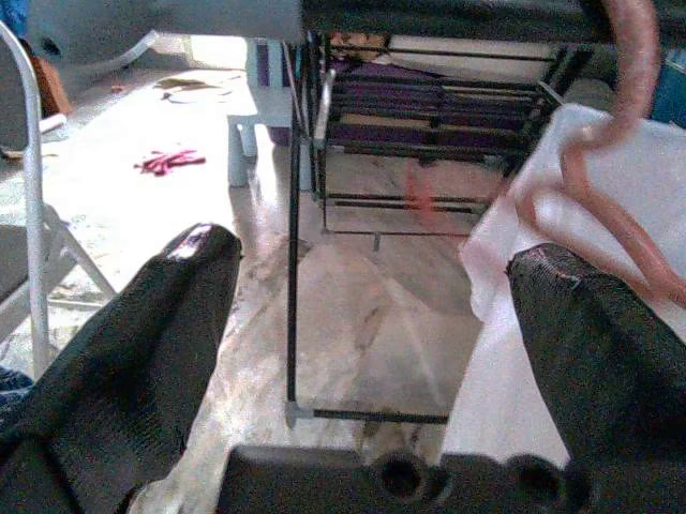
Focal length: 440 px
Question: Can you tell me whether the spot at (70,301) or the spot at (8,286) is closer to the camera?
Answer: In the depth comparison of the spot at (70,301) and the spot at (8,286), the closer one is the spot at (8,286).

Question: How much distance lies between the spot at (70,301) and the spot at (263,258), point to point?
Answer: distance from the spot at (70,301) to the spot at (263,258) is roughly 462 mm

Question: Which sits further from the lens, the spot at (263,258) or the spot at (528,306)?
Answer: In terms of distance to the camera, between the spot at (528,306) and the spot at (263,258) the larger belongs to the spot at (263,258).

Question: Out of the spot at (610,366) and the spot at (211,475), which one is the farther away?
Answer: As for the spot at (610,366) and the spot at (211,475), the farther away is the spot at (211,475).

